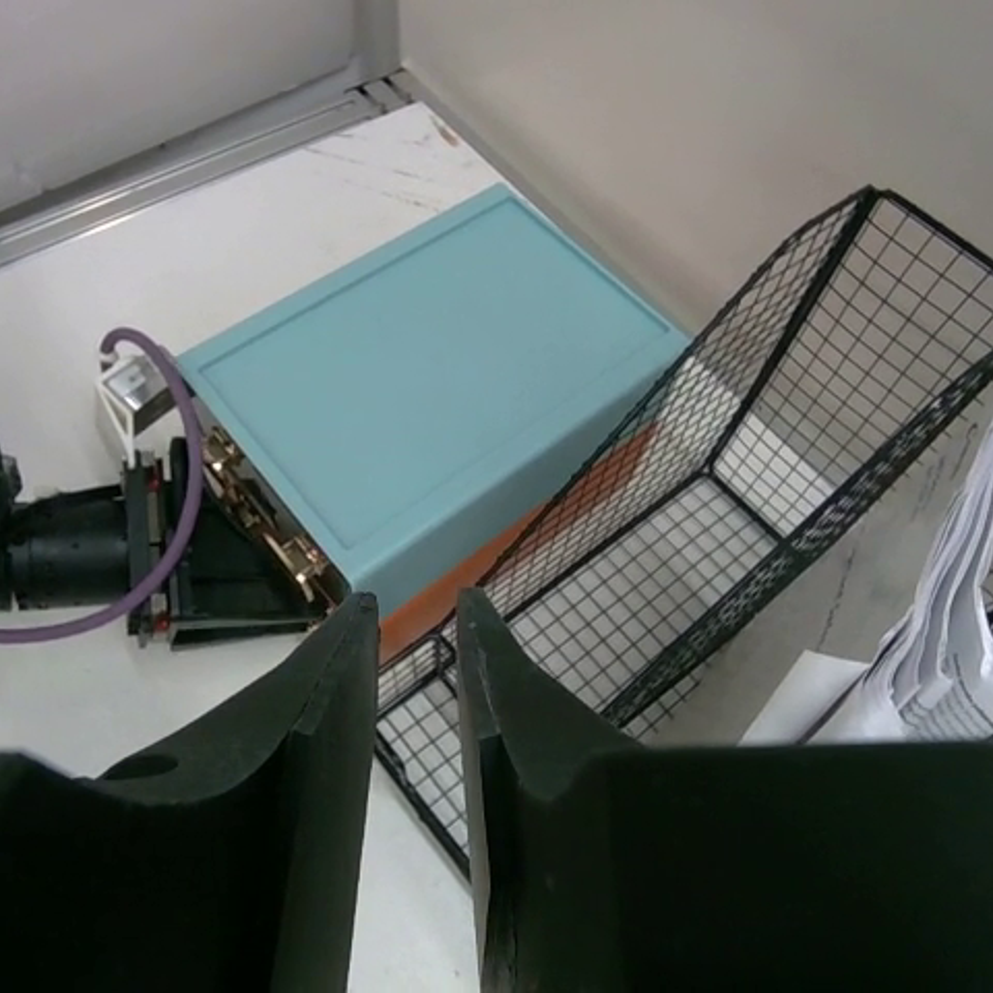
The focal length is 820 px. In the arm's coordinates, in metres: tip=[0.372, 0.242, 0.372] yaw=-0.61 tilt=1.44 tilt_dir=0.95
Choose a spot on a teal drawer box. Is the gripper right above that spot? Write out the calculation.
Teal drawer box: at (416, 398)
Where the gripper would land: (402, 883)
Gap right in the picture ≈ 0.001 m
Gap up in the picture ≈ 0.207 m
Picture right, in the arm's axes = (cos(yaw), sin(yaw)) = (cos(-0.61), sin(-0.61)) = (0.820, -0.573)
Picture up, in the arm's axes = (-sin(yaw), cos(yaw)) = (0.573, 0.820)
Move = gap right · picture right + gap up · picture up = 0.001 · (0.820, -0.573) + 0.207 · (0.573, 0.820) = (0.119, 0.169) m
Goal = tip + move = (0.372, 0.242) + (0.119, 0.169) = (0.491, 0.411) m
Length of the move = √(0.119² + 0.169²) = 0.207 m
Lined up (within 0.02 m)? 0.207 ≥ 0.02, so no
